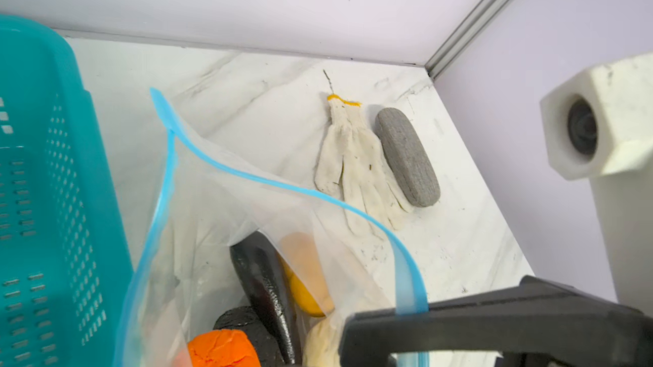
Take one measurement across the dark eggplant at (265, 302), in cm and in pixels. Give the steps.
Real size ~ 3.7 cm
Opposite edges: (252, 308), (290, 293)
Size in pixels = sqrt((290 - 252)**2 + (308 - 293)**2) = 41 px
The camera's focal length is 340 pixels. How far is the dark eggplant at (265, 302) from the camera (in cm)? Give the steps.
Depth = focal length * real size / size in pixels = 340 * 3.7 / 41 = 30.7 cm
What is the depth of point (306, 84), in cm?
52.3
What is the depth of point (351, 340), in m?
0.119
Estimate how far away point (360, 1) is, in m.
0.532
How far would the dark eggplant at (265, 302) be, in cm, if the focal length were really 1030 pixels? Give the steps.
Depth = focal length * real size / size in pixels = 1030 * 3.7 / 41 = 93.0 cm
